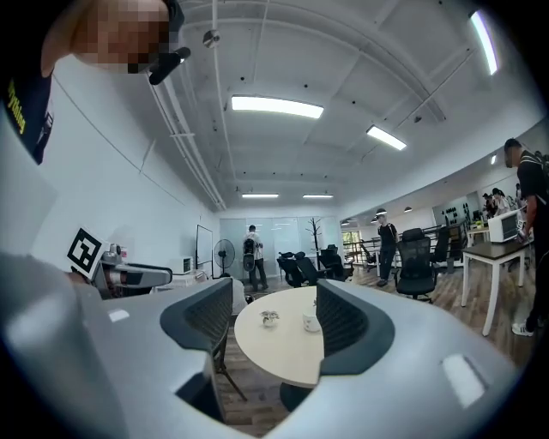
[request] how far away is point [374, 260] from the camera in this shot
In m, please.
[reply] 3.36 meters
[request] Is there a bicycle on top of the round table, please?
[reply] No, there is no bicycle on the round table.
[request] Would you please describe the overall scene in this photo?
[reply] This is a wide fisheye view of a bright indoor room that looks like an office or workshop, with long ceiling lights and a wood-look floor. A round, light-coloured table with small items on it stands in the middle, with dark office chairs and a standing fan further back. Several people are standing around the room, and pale gripper parts fill the lower foreground.
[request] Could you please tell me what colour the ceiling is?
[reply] The ceiling is white.
[request] Estimate the distance between the camera and point [340, 160]. In m, please.
[reply] 3.83 meters
